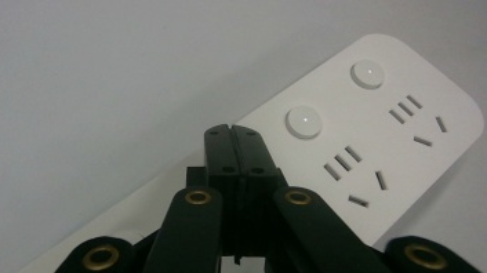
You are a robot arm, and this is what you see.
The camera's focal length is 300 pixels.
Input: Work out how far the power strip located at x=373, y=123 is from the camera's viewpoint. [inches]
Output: about 5.0 in
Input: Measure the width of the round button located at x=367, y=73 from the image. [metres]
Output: about 0.014 m
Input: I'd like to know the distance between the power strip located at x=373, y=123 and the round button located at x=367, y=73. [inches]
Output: about 1.0 in
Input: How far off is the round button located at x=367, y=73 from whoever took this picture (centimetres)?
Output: about 13.4 cm
